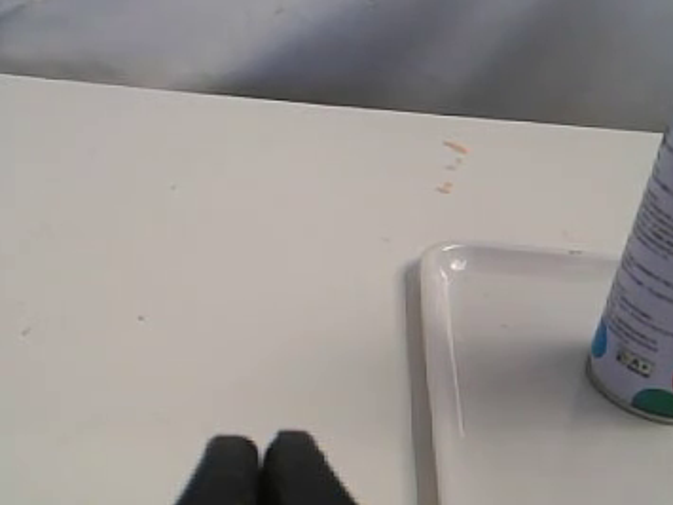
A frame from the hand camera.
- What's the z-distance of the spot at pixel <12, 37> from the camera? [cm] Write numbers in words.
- Eighty-three centimetres
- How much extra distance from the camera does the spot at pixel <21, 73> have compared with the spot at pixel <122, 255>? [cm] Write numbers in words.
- Thirty-six centimetres
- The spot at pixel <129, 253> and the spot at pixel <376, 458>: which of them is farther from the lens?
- The spot at pixel <129, 253>
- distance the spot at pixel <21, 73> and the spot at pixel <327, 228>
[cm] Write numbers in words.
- Forty-five centimetres
